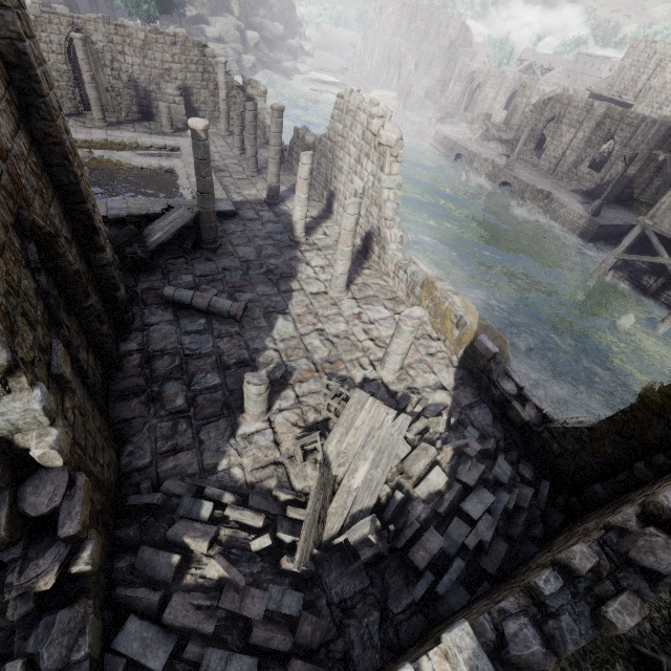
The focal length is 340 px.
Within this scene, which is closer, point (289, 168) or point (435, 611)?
point (435, 611)

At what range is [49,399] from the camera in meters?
3.81

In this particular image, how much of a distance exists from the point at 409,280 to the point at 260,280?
17.2 feet

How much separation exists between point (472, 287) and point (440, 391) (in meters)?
12.8

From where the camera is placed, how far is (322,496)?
648 centimetres

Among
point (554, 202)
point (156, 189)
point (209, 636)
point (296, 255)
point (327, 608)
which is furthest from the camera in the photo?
point (554, 202)

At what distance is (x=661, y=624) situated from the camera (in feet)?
25.7

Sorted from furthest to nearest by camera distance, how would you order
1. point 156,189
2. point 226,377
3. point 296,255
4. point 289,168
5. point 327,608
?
point 289,168 > point 156,189 > point 296,255 > point 226,377 > point 327,608

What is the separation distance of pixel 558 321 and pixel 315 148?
1628 cm

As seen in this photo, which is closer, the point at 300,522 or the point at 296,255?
the point at 300,522

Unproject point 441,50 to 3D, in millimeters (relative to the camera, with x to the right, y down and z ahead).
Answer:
(20161, -53929, 63562)

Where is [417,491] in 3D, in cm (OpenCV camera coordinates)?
(164, 311, 670)

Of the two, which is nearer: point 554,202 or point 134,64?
point 134,64

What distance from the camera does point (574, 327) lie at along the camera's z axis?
18.9m

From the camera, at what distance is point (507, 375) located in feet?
30.9

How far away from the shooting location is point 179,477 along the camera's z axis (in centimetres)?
657

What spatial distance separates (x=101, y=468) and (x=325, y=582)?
13.7 ft

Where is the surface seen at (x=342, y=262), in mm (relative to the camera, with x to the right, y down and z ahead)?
(217, -2321, 10688)

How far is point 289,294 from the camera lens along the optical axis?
448 inches

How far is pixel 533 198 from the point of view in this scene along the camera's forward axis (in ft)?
104

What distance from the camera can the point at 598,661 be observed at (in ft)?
22.0

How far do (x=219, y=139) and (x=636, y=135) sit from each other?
33336mm

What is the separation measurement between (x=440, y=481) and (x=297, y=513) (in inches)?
116
